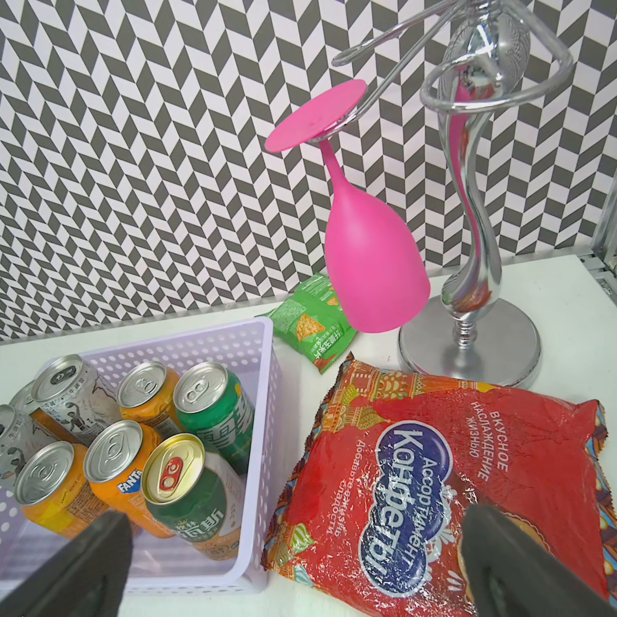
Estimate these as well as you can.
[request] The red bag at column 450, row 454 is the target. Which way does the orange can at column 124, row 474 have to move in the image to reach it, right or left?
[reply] right
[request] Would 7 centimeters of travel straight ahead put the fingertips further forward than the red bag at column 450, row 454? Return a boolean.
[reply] false
